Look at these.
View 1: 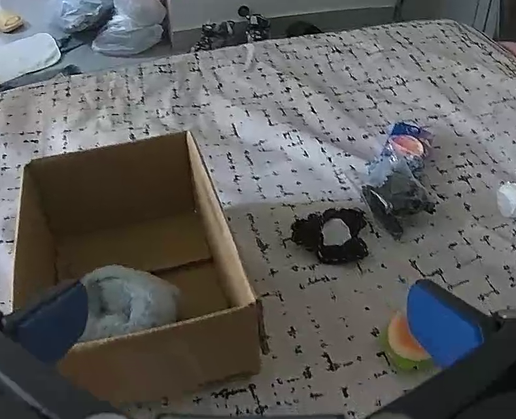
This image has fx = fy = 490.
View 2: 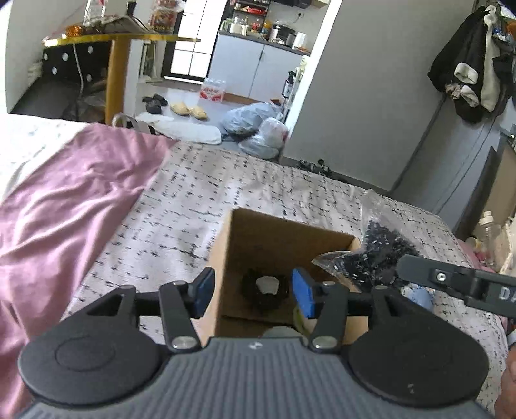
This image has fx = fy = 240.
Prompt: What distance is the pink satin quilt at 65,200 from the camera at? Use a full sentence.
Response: Relative to the camera, the pink satin quilt at 65,200 sits at a depth of 30.6 centimetres.

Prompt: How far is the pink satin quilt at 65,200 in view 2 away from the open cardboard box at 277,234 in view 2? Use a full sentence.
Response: The pink satin quilt at 65,200 in view 2 and the open cardboard box at 277,234 in view 2 are 34.5 centimetres apart.

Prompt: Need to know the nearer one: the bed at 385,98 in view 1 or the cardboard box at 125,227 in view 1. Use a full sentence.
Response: Between the bed at 385,98 in view 1 and the cardboard box at 125,227 in view 1, the one closer to the camera is the cardboard box.

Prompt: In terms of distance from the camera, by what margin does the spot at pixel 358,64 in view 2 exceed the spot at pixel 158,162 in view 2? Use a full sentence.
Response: The depth of the spot at pixel 358,64 in view 2 exceeds that of the spot at pixel 158,162 in view 2 by 64.8 centimetres.

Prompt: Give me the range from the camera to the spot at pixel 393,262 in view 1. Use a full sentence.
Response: In camera coordinates, the spot at pixel 393,262 in view 1 has a depth of 43.3 centimetres.

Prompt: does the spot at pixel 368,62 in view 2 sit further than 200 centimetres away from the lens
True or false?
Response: false

